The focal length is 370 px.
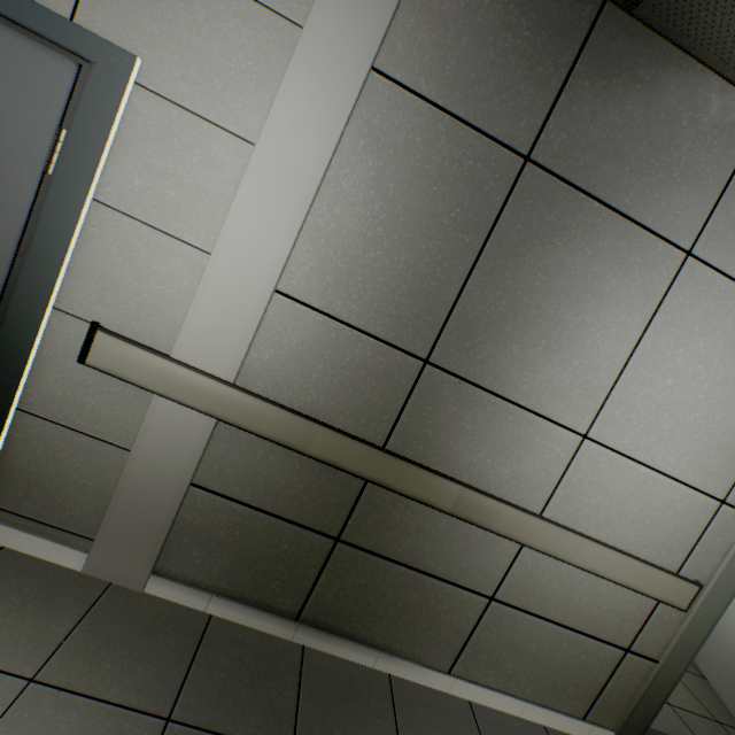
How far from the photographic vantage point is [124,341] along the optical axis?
1569 mm

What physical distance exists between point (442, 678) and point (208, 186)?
2737mm

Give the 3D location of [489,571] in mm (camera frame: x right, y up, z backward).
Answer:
(652, -1086, -1958)

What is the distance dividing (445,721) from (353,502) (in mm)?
1222

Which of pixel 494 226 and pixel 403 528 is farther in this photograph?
pixel 403 528

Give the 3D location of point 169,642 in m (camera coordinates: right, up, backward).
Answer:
(-0.88, -1.22, -1.63)

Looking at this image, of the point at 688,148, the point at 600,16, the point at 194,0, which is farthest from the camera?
the point at 688,148

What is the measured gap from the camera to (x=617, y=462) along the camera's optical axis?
191cm

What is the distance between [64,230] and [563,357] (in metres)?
2.27

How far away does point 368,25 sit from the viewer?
1.47 m

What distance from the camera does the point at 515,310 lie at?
174 centimetres

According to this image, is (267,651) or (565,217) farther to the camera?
(267,651)

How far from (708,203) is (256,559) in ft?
9.09

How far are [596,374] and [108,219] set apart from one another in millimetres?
2331

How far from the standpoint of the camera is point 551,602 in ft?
6.63

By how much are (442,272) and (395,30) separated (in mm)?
993

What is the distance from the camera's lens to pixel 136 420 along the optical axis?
168 cm

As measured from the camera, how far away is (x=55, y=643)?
4.73 feet

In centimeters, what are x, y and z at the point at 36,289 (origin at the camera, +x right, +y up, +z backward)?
(-138, 32, -153)

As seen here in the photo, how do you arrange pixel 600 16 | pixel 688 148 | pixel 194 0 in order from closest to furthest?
pixel 194 0 < pixel 600 16 < pixel 688 148

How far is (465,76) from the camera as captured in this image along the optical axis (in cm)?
156

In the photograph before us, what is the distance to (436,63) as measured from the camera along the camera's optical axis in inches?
60.7

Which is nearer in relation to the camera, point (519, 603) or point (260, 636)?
point (260, 636)
